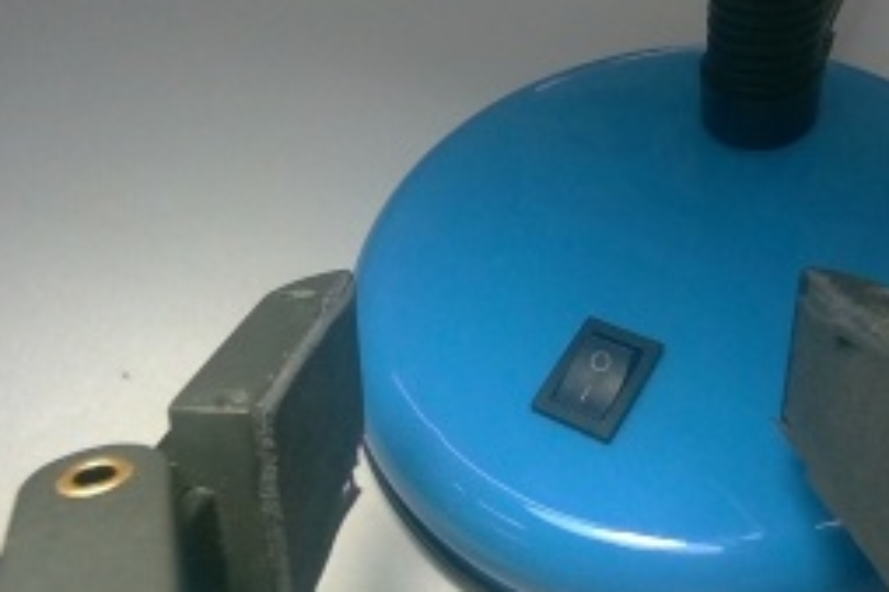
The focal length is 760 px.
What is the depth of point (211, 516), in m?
0.072
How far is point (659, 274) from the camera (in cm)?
14.1
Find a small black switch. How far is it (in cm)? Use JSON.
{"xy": [596, 380], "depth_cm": 12.9}
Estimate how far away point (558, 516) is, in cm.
12.0
